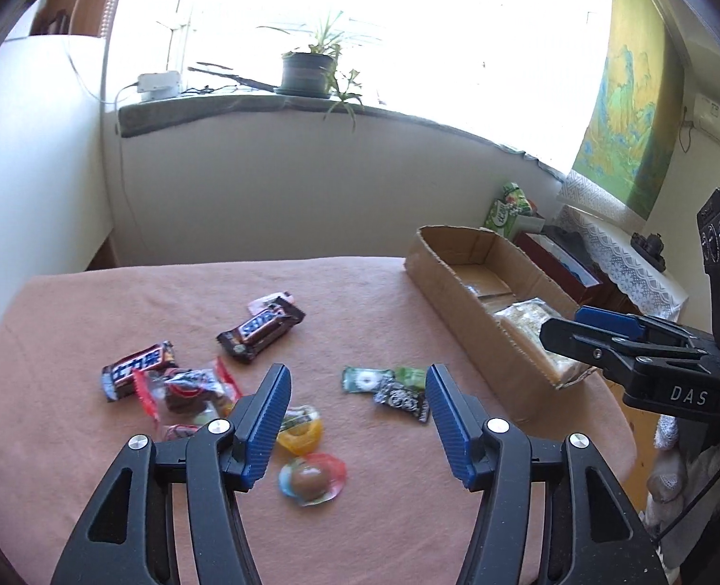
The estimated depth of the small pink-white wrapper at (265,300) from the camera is 0.292 meters.
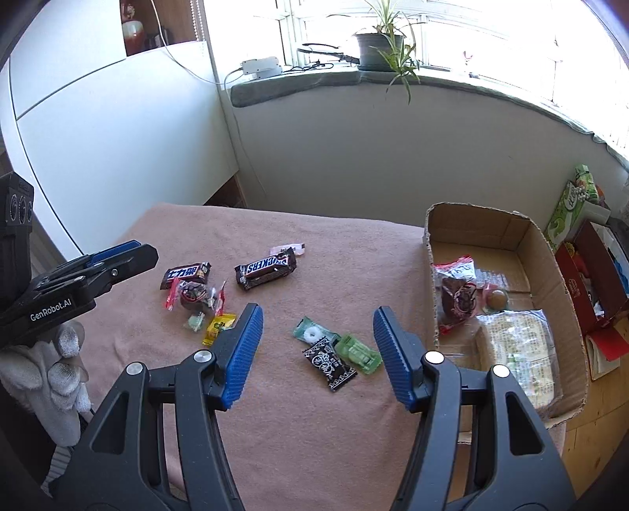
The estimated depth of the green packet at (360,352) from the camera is 0.213 meters.
